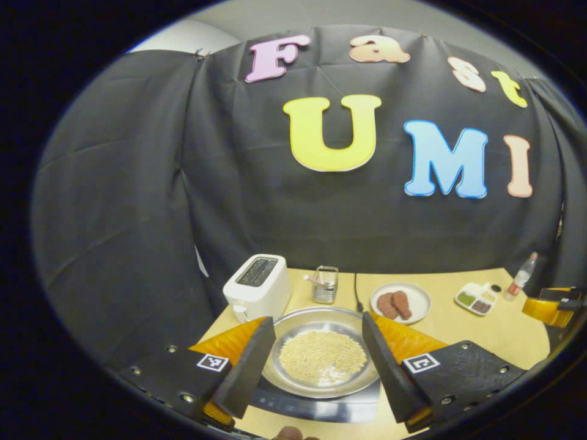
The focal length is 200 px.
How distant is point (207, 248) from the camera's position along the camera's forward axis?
33.04 inches

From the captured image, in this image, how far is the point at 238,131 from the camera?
1.967 feet

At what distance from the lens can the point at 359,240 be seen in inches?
25.44

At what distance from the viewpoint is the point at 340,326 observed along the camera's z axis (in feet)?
1.244

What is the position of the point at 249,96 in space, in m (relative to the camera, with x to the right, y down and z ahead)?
(-0.173, -0.485, 0.544)

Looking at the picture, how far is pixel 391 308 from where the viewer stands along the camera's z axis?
457mm

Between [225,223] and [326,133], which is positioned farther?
[225,223]

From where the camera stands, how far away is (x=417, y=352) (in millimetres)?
62

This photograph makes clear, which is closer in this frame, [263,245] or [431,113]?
[431,113]

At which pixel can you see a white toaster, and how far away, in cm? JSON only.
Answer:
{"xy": [257, 287], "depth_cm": 48.0}

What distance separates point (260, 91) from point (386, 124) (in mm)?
438

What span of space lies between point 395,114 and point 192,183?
0.796m

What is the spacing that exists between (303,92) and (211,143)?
0.388 metres

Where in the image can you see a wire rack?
(329, 282)

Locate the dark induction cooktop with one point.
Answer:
[321, 408]

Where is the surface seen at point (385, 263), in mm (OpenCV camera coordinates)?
(342, 188, 658)

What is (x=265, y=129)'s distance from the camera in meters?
0.577

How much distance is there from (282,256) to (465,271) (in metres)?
0.803

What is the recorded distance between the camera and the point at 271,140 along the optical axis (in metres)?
0.587
